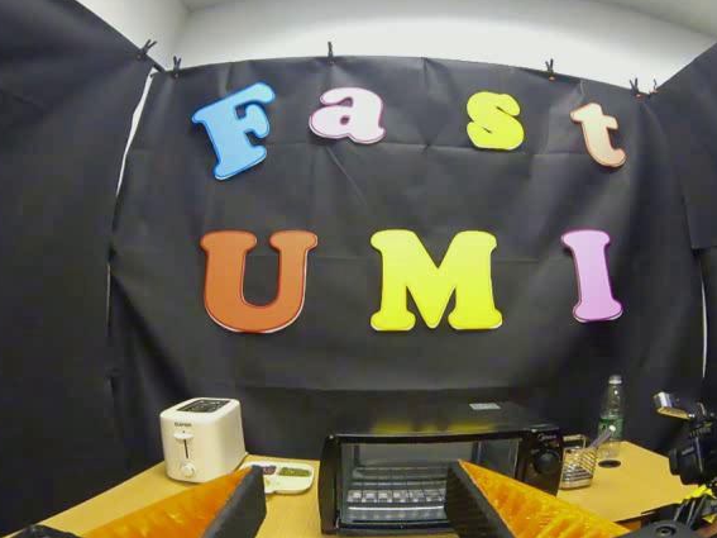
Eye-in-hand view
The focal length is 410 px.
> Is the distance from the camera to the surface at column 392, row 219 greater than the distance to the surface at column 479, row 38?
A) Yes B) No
B
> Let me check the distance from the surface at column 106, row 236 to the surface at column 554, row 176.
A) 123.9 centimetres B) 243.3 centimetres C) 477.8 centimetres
A
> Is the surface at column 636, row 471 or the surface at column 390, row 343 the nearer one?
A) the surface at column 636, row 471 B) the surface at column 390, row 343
A
